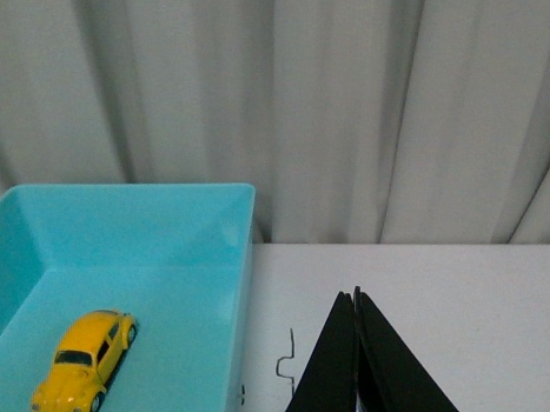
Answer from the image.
The teal bin near (197, 261) lies at roughly 505 mm from the camera.
Between the teal bin near (197, 261) and the yellow beetle toy near (84, 364), the distance is 163 mm.
As for the yellow beetle toy near (84, 364) and the spot at pixel (326, 187), the farther away is the spot at pixel (326, 187).
The camera's distance to the spot at pixel (494, 158) comes out to 461 mm.
The distance from the camera to the spot at pixel (491, 283) is 485 mm.
A straight line from the spot at pixel (491, 283) to the spot at pixel (451, 284) would be 43 mm long.
